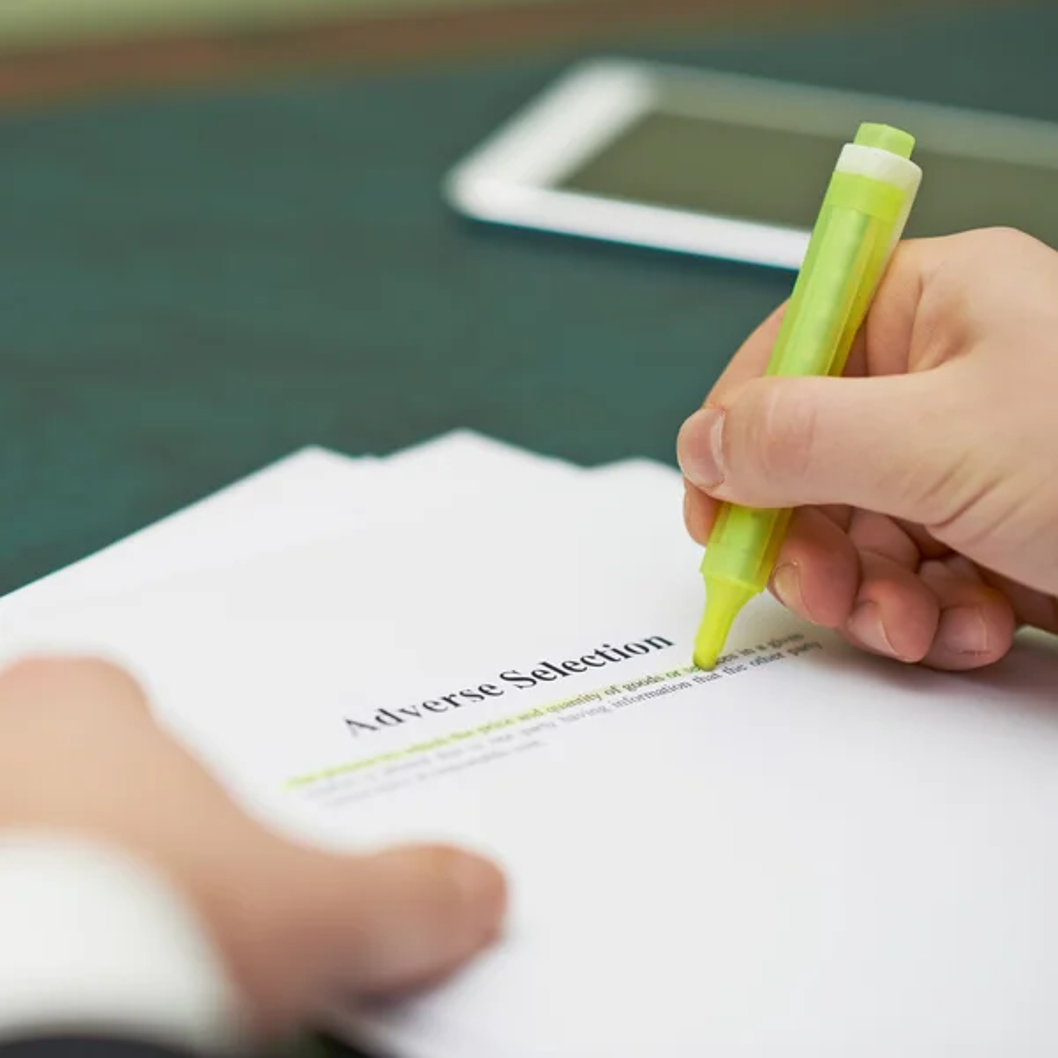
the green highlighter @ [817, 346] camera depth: 0.460 metres
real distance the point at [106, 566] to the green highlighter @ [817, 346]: 0.164 metres
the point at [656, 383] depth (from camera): 0.617 metres
